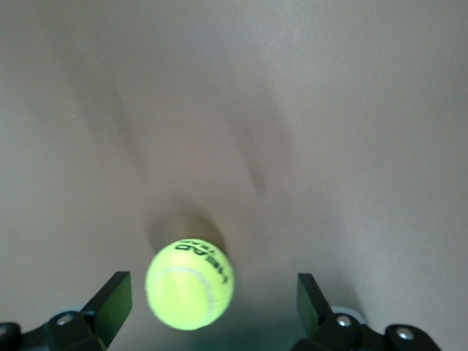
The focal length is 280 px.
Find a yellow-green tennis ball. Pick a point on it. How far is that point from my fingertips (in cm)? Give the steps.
Where the fingertips would meet: at (217, 279), depth: about 16.4 cm
Yellow-green tennis ball: at (189, 287), depth: about 18.4 cm
Forward = object depth - fingertip depth = 18.4 - 16.4 = 2.0 cm
Right of the fingertips: about -2.0 cm
Down from the fingertips: about 1.2 cm
Distance = sqrt(forward^2 + right^2 + down^2) = sqrt(2.0^2 + (-2.0)^2 + 1.2^2) = 3.1 cm
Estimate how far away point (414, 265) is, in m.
0.221
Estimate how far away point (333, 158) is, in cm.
21.3
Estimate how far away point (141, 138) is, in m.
0.235
